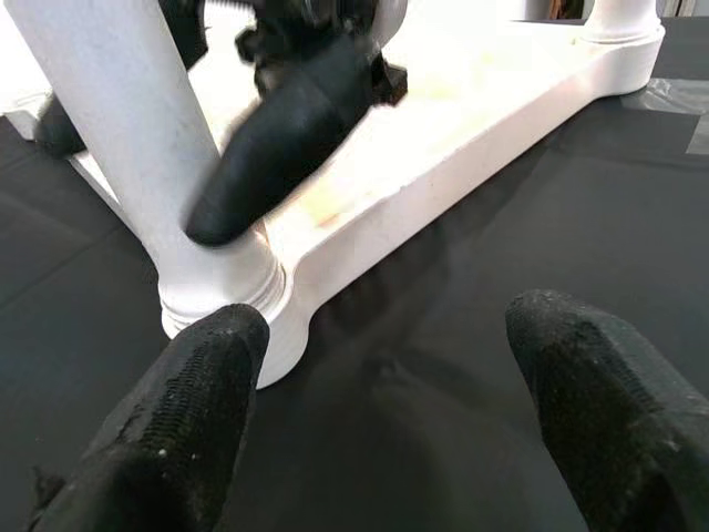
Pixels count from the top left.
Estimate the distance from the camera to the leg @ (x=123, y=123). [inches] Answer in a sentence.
Looking through the camera, the leg @ (x=123, y=123) is about 5.2in away.

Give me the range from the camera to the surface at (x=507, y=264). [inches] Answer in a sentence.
Judging by eye, the surface at (x=507, y=264) is 9.2in from the camera.

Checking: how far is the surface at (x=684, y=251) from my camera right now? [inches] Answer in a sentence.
The scene depth at the surface at (x=684, y=251) is 8.6in.

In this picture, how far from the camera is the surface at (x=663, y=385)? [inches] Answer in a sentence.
The surface at (x=663, y=385) lies at roughly 2.4in from the camera.

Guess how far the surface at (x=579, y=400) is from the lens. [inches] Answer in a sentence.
Measured from the camera, the surface at (x=579, y=400) is 2.8in away.

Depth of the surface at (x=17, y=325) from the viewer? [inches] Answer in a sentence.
Relative to the camera, the surface at (x=17, y=325) sits at a depth of 10.5in.

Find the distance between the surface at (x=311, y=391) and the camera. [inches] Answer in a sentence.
The surface at (x=311, y=391) is at a depth of 7.7in.

